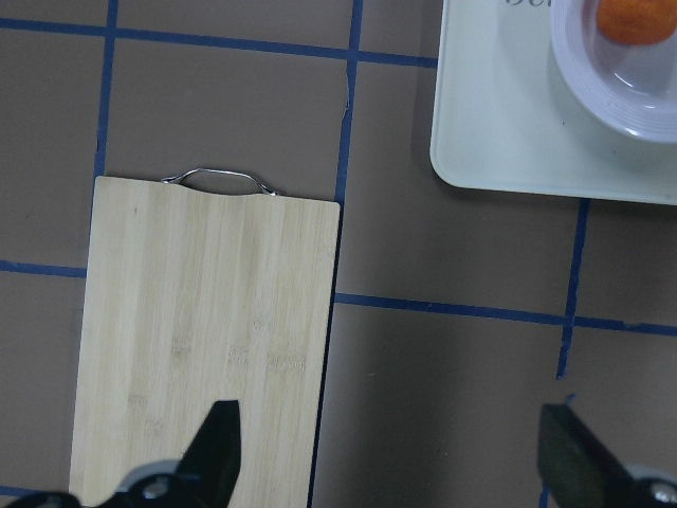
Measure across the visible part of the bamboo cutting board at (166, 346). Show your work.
Actual span ≈ 23.5 cm
Edge pixels: (82, 339), (321, 361)
Span in pixels = sqrt((321 - 82)^2 + (361 - 339)^2) = 240 px
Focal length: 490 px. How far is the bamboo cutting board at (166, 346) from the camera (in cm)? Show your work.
Depth = focal length * actual span / span in pixels = 490 * 23.5 / 240 = 48.0 cm
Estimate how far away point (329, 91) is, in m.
0.48
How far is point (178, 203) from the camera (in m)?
0.47
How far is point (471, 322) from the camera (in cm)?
48.6
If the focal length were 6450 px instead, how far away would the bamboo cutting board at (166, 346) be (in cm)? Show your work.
Depth = focal length * actual span / span in pixels = 6450 * 23.5 / 240 = 631.6 cm
